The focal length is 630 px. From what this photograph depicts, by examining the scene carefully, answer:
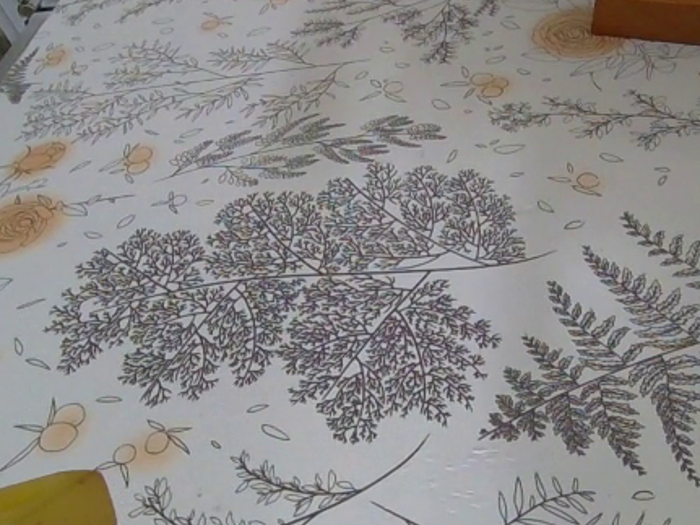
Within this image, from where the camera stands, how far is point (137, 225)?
9.44 inches

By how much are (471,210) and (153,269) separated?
0.11 m

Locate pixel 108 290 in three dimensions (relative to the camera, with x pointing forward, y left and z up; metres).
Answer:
(0.222, 0.081, -0.009)

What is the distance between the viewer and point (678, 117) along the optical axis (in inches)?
8.78

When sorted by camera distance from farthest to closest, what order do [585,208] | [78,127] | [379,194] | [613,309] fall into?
[78,127]
[379,194]
[585,208]
[613,309]

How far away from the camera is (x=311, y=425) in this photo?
174 millimetres

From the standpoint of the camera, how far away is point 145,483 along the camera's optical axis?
6.81 inches

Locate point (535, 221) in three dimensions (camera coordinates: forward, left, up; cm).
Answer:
(20.4, -6.1, 1.3)

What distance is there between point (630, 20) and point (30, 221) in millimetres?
254

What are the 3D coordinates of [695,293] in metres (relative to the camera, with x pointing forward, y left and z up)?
(0.175, -0.101, -0.009)

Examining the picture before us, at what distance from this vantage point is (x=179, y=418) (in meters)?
0.18

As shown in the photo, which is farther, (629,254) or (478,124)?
(478,124)

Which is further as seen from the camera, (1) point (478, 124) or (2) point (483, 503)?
(1) point (478, 124)

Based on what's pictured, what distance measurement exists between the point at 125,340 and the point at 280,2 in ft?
0.67

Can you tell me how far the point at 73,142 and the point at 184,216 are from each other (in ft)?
0.26

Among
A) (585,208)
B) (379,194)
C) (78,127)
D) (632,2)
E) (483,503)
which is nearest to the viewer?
(483,503)

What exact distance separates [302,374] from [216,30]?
210 millimetres

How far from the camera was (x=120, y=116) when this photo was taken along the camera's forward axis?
0.945ft

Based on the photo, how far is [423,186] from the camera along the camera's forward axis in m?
0.23

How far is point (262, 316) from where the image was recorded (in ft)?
0.66

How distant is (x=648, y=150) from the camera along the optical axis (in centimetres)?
21.5

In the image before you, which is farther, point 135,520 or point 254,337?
point 254,337

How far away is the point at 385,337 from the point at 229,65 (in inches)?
6.79
